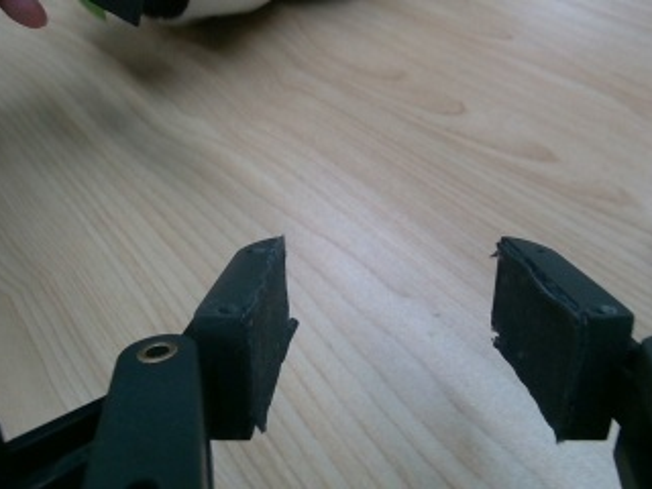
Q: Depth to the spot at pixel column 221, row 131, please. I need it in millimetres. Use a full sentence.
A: The camera sees the spot at pixel column 221, row 131 at a depth of 237 mm.
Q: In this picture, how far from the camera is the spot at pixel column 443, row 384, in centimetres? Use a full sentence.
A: The spot at pixel column 443, row 384 sits 14.8 cm from the camera.
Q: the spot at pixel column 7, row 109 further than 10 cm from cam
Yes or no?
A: Yes
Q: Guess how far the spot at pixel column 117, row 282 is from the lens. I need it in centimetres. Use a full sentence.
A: From the lens, the spot at pixel column 117, row 282 is about 19.6 cm away.
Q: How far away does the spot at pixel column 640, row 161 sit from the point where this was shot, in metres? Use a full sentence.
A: From where the picture was taken, the spot at pixel column 640, row 161 is about 0.181 m away.
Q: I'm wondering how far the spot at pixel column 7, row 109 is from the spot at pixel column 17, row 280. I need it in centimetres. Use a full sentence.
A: The direct distance between the spot at pixel column 17, row 280 and the spot at pixel column 7, row 109 works out to 13.6 cm.
